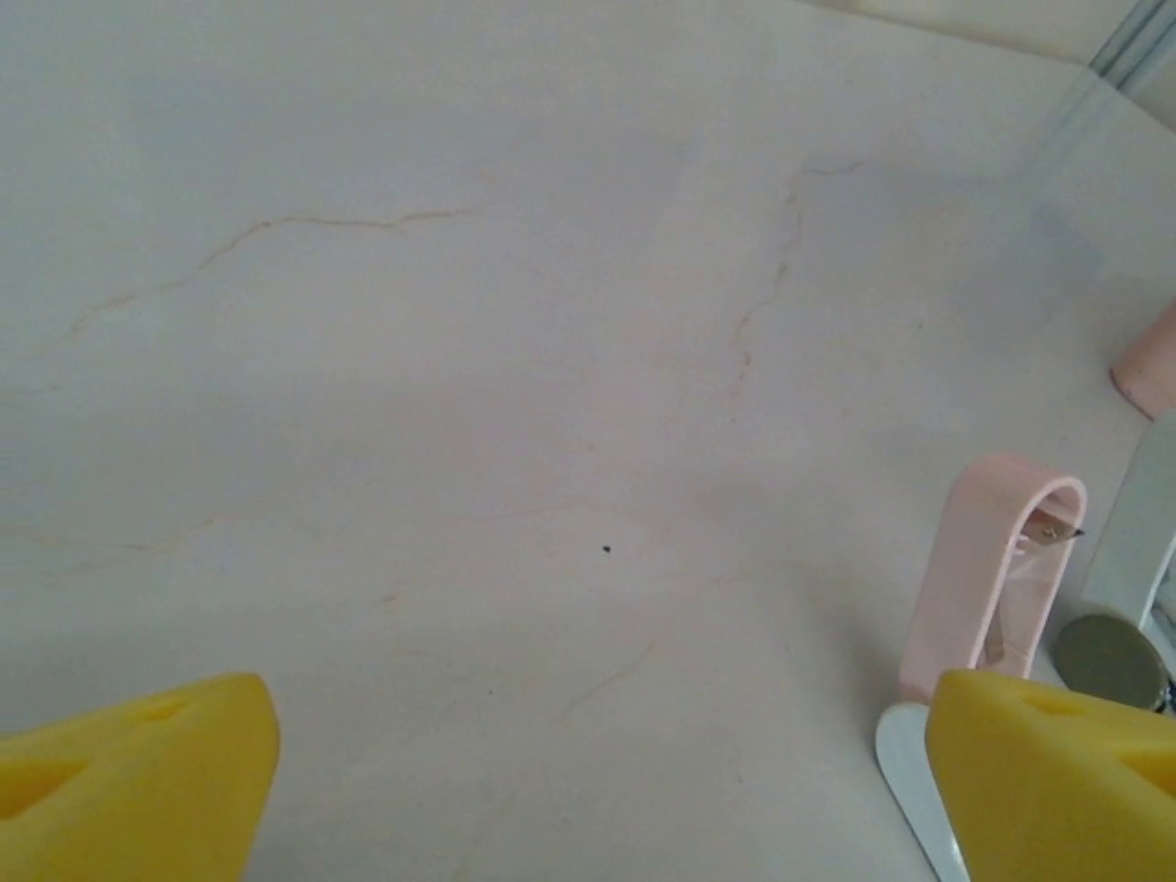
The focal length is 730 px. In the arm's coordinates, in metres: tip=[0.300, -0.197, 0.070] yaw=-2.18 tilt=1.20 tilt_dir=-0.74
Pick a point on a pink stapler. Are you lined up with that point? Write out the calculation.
Pink stapler: pixel (1011, 522)
Where the gripper would land, going straight down: (505, 822)
Error right in the image ≈ 0.078 m
Error up in the image ≈ 0.041 m
Image right, in the arm's axes = (cos(yaw), sin(yaw)) = (cos(-2.18), sin(-2.18)) = (-0.572, -0.820)
Image up, in the arm's axes = (-sin(yaw), cos(yaw)) = (0.820, -0.572)
Move = error right * image right + error up * image up = 0.078 * (-0.572, -0.820) + 0.041 * (0.820, -0.572) = (-0.011, -0.087) m
Goal = tip + move = (0.300, -0.197) + (-0.011, -0.087) = (0.289, -0.284) m
Length of the move = sqrt((-0.011)^2 + (-0.087)^2) = 0.088 m
Lined up (within 0.02 m)? 0.088 >= 0.02, so no
